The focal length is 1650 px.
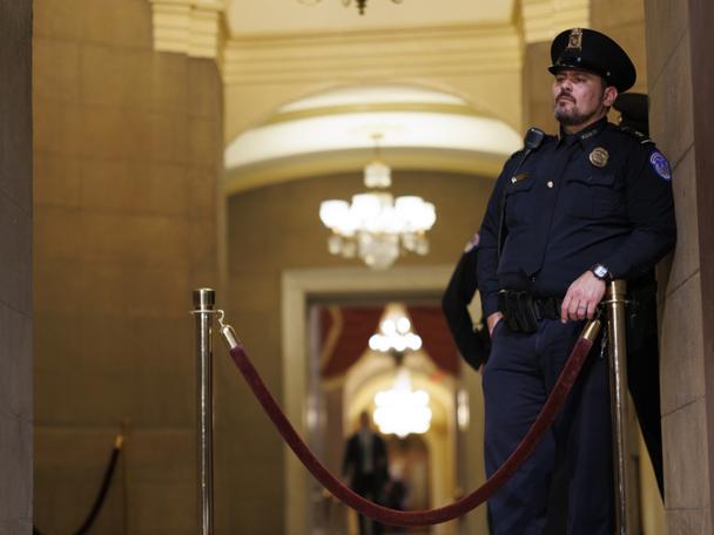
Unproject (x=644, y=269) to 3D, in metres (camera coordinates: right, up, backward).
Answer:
(0.86, -0.01, -4.93)

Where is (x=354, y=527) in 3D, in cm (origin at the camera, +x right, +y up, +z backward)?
(-5, -446, -2828)

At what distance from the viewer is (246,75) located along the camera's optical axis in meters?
12.7

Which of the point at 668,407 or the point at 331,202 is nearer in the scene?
the point at 668,407

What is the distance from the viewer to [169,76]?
449 inches

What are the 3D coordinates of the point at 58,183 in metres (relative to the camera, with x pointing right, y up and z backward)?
(-1.97, 0.55, -10.87)

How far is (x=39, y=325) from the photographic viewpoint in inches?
422

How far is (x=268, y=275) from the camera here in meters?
16.4

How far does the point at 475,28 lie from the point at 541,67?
1.50 meters

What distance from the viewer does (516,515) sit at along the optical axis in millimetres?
5035

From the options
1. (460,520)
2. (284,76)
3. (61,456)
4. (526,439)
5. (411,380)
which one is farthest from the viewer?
(411,380)

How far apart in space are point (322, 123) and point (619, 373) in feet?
34.0

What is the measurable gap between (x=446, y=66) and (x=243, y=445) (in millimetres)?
4942

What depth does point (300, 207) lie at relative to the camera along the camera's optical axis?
16490 mm

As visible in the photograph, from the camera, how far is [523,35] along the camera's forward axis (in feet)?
38.4

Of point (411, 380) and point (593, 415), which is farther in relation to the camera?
point (411, 380)

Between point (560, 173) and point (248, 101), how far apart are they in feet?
25.5

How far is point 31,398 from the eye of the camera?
210 inches

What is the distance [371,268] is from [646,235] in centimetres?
1139

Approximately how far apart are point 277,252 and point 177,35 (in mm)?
5255

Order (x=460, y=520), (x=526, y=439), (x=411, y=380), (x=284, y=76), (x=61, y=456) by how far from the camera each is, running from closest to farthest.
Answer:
(x=526, y=439) → (x=61, y=456) → (x=284, y=76) → (x=460, y=520) → (x=411, y=380)

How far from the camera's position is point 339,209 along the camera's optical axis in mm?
14893

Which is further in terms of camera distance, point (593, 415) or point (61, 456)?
point (61, 456)
